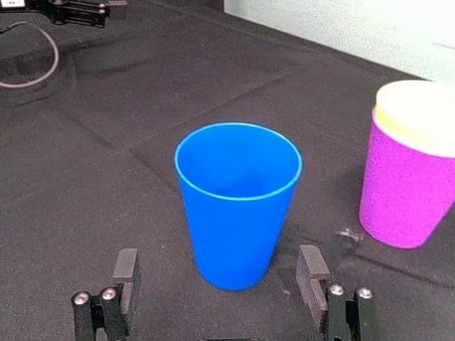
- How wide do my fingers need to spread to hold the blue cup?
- 5.6 cm
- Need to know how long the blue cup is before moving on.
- 9.2 cm
